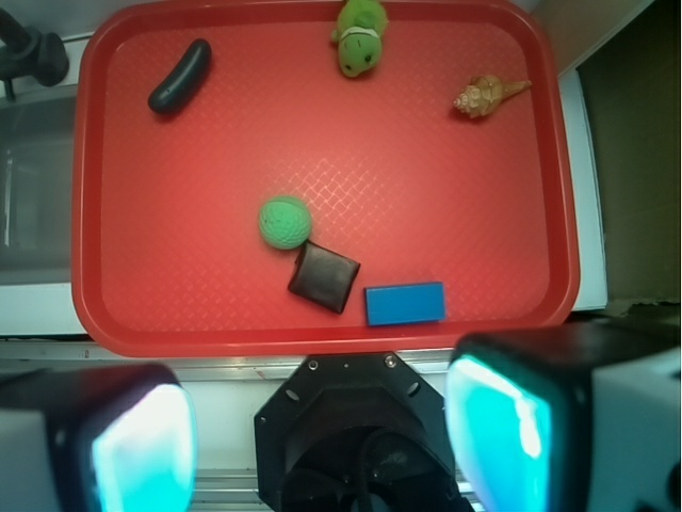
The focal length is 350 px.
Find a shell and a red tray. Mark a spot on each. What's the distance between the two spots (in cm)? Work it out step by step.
Shell: at (488, 96), depth ≈ 27.1 cm
Red tray: at (320, 333), depth ≈ 27.3 cm
Difference in the image plane ≈ 22.9 cm
Depth difference = 27.3 − 27.1 = 0.2 cm
Straight-line distance = √(difference in the image plane² + depth difference²) = √(22.9² + 0.2²) = 22.9 cm
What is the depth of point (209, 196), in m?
0.286
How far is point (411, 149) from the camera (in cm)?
29.3
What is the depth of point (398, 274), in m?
0.286
